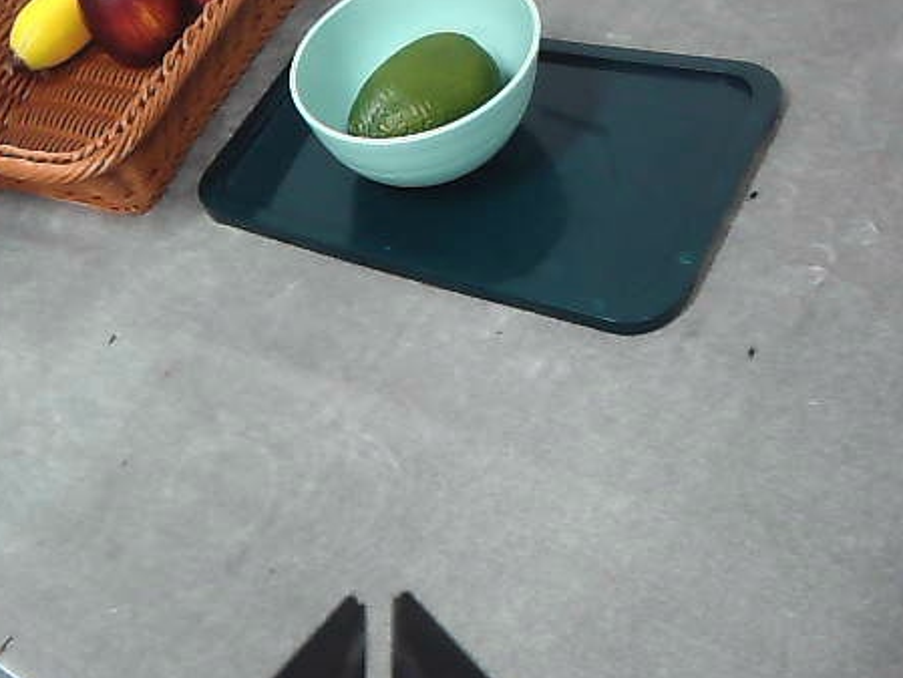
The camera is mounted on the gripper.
Accounting for perspective, the smaller of the bowl at pixel [316, 89] and the avocado is the avocado.
In the photo, the tray at pixel [620, 188] appears, relative to the avocado, more to the right.
Carrying the bowl at pixel [316, 89] to the tray at pixel [620, 188] means a horizontal move to the right in the frame.
the on-screen vertical direction for getting the avocado to the tray at pixel [620, 188] is down
